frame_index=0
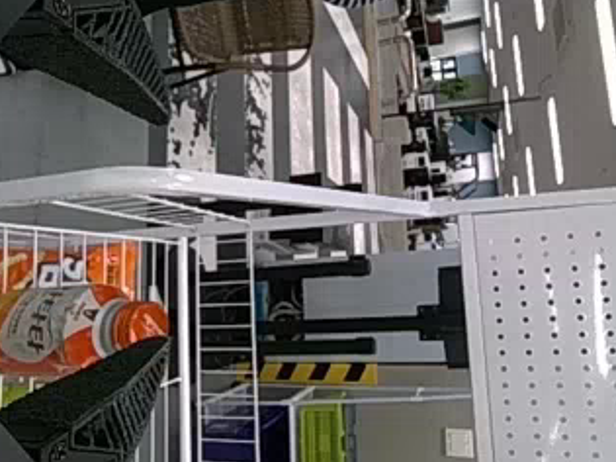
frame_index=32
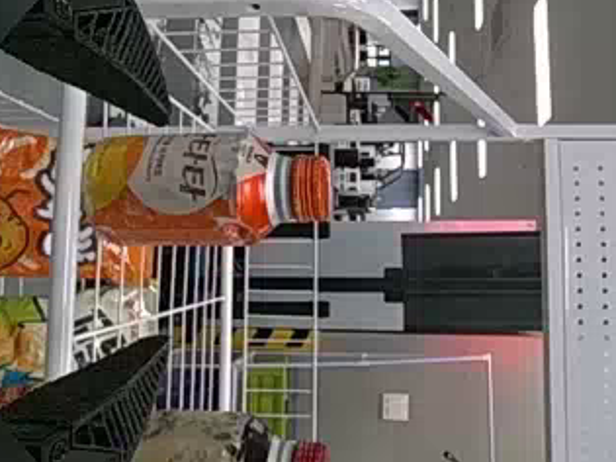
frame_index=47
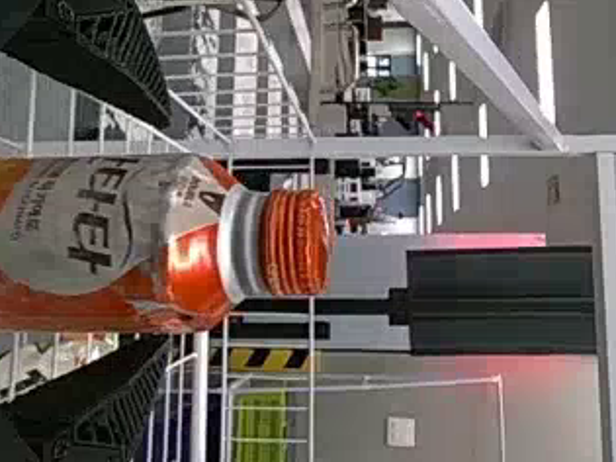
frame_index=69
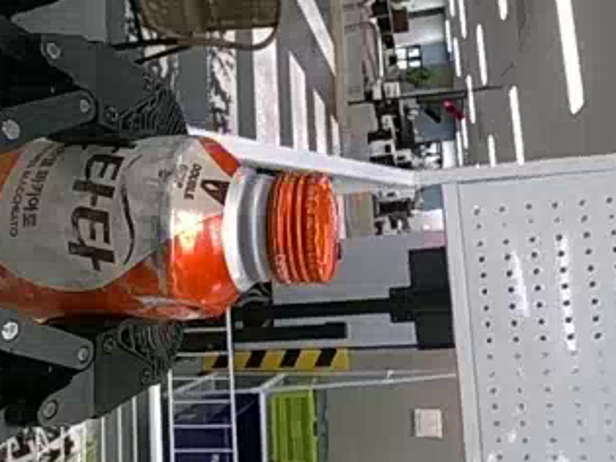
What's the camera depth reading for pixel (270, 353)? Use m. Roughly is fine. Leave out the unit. 2.3
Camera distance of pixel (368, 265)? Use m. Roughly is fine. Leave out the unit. 2.1
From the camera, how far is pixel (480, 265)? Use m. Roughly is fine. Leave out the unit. 0.4
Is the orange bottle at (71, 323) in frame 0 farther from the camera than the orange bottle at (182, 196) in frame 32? yes
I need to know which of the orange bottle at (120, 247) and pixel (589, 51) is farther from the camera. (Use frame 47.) pixel (589, 51)
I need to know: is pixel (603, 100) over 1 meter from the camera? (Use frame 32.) yes
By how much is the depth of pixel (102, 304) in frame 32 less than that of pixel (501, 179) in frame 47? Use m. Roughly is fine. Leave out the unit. 4.6
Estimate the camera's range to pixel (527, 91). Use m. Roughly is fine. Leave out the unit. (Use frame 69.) 5.1
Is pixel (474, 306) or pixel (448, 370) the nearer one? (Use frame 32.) pixel (474, 306)
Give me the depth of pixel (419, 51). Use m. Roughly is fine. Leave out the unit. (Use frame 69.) 8.5
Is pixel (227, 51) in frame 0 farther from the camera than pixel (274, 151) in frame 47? yes
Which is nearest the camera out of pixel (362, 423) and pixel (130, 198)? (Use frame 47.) pixel (130, 198)
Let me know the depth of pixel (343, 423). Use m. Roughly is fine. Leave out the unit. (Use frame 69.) 2.1
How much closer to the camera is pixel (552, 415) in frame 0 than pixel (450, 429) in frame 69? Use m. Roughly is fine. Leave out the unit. 1.5
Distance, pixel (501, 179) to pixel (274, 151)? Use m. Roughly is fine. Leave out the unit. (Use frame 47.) 5.3
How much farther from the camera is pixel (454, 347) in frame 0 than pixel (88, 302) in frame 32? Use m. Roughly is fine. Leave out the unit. 0.9
